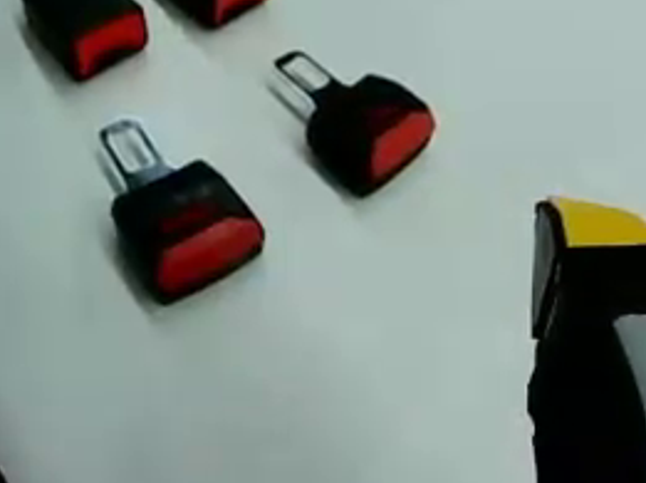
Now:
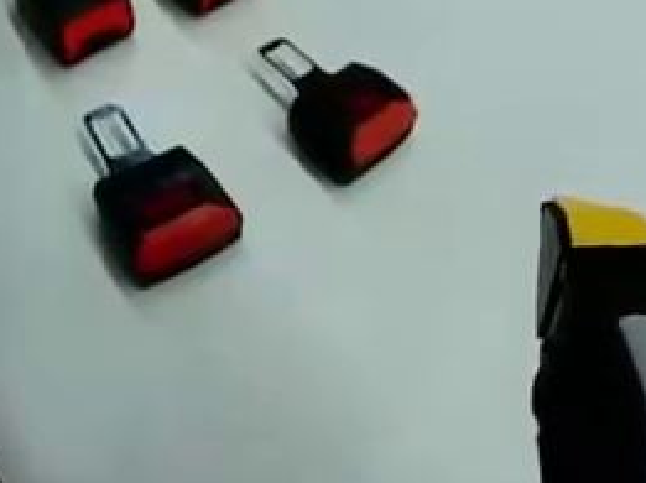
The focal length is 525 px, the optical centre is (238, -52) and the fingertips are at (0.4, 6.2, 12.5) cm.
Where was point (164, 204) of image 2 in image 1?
[184, 220]
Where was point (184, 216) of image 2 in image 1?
[205, 232]
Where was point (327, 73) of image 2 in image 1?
[345, 85]
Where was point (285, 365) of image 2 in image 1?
[310, 379]
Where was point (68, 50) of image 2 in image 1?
[80, 65]
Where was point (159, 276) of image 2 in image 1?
[181, 292]
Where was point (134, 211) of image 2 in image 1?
[154, 228]
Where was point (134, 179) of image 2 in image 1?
[153, 195]
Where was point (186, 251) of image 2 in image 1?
[208, 267]
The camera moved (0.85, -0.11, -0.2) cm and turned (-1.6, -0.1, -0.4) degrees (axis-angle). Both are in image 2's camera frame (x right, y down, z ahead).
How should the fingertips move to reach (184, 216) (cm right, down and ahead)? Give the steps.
Match in image 1: (205, 232)
Lens distortion: too large to triangulate
Estimated depth ≈ 18.5 cm
Right of the camera ≈ -2.1 cm
Down from the camera ≈ 10.4 cm
From the fingertips = (right, down, depth) - fingertips = (-2.1, 10.4, 18.5) - (0.4, 6.2, 12.5) = (-2.5, 4.2, 6.0) cm
Would the fingertips close on that exact spot? no
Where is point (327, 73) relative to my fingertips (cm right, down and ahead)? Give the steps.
Match in image 1: (345, 85)
Lens distortion: too large to triangulate
Estimated depth ≈ 26.5 cm
Right of the camera ≈ 4.6 cm
Down from the camera ≈ 6.5 cm
From the fingertips = (right, down, depth) - fingertips = (4.6, 6.5, 26.5) - (0.4, 6.2, 12.5) = (4.2, 0.3, 14.0) cm
Would the fingertips close on that exact spot? no
